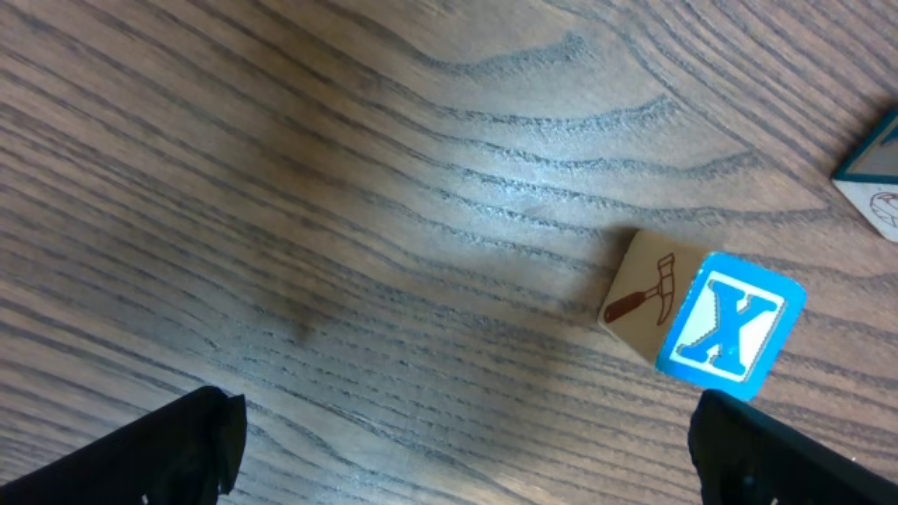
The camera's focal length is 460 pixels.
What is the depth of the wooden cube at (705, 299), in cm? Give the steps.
Actual size ≈ 3.0 cm
Endpoints: (674, 375), (724, 254)
Size in pixels = √((724 - 674)² + (375 - 254)²) = 131 px
Distance from the camera = focal length · actual size / size in pixels = 460 · 3.0 / 131 = 10.5 cm
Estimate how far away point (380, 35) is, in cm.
11.3
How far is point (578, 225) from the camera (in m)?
0.129
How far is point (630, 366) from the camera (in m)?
0.141
